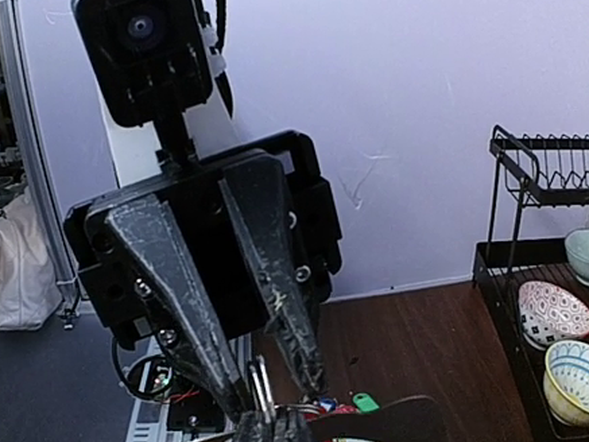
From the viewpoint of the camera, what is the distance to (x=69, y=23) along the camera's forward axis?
0.57m

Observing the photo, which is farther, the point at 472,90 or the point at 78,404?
the point at 472,90

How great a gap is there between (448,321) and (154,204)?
0.60 m

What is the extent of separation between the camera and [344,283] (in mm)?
809

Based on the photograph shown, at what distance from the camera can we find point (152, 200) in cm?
14.5

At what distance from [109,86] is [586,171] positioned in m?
0.85

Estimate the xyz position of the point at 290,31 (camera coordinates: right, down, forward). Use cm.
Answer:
(-0.4, -27.1, 62.0)

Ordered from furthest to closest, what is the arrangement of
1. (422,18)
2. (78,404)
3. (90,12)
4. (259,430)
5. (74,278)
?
(74,278), (422,18), (78,404), (90,12), (259,430)

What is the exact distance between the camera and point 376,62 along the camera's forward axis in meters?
0.65

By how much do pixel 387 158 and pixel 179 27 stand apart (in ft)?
2.04

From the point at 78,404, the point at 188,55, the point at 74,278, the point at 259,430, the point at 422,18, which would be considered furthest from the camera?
the point at 74,278

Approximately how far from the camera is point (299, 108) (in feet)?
2.20

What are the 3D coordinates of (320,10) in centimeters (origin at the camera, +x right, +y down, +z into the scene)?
(4.0, -30.2, 60.9)

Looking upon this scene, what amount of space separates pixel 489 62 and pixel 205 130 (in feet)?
2.10

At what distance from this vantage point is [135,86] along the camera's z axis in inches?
5.09

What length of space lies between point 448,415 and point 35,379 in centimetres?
55.7

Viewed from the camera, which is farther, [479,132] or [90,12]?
[479,132]

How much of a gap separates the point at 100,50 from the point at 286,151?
0.270ft

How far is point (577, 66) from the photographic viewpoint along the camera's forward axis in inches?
26.67

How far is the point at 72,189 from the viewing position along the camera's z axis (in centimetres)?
67.7

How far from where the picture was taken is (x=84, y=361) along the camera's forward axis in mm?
606

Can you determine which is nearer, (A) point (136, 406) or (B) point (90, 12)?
(B) point (90, 12)

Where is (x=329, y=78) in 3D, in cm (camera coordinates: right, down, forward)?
(5.3, -21.0, 65.6)
